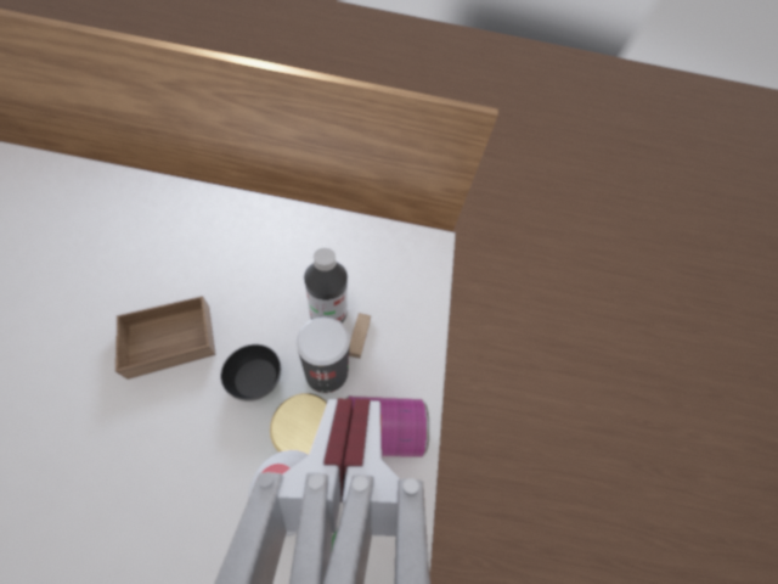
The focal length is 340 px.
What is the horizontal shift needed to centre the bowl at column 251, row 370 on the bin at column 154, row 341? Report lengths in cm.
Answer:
14.9
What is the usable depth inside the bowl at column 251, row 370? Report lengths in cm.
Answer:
3.1
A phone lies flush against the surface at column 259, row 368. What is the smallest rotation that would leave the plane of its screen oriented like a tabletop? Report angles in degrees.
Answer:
0
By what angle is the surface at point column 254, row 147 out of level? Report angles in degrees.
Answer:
90
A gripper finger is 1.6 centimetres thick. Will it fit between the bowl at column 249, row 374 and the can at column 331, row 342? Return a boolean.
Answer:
true
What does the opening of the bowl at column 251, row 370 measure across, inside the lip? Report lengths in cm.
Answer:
7.9
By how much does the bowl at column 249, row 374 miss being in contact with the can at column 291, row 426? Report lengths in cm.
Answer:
2.4
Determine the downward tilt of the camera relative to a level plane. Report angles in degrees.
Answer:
56
